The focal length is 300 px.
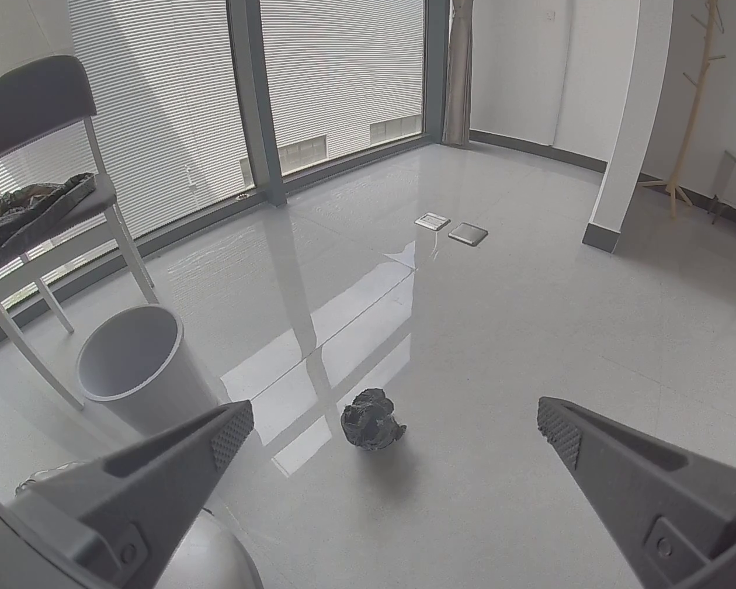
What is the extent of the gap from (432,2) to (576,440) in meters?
2.556

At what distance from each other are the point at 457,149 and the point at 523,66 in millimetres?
821

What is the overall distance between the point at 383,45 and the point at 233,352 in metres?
1.935

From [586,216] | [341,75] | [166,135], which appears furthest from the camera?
[341,75]

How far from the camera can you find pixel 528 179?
158.3 cm

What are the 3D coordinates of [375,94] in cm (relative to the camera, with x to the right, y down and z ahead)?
(3.0, -127.9, 169.0)

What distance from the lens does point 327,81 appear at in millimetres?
1416

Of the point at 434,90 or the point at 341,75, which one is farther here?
the point at 434,90

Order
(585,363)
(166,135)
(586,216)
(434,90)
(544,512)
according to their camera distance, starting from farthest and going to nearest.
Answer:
(434,90)
(586,216)
(166,135)
(585,363)
(544,512)

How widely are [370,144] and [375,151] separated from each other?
0.294 feet

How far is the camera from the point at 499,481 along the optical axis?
0.495m

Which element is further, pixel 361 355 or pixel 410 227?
pixel 410 227

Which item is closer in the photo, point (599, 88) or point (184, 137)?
point (184, 137)

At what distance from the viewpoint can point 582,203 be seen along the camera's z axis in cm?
132.1

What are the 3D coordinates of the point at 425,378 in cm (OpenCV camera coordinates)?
(12.9, 19.5, 68.3)

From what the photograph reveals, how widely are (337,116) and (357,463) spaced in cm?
171.9

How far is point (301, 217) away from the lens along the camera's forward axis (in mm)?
1295

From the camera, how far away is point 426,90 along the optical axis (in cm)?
196.7

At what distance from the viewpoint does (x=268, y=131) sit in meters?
1.179

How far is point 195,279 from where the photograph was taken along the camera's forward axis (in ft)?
3.276

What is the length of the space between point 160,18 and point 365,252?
49.04 inches

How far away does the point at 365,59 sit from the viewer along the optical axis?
150.2cm

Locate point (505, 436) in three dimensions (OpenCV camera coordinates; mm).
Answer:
(273, 297, 559)
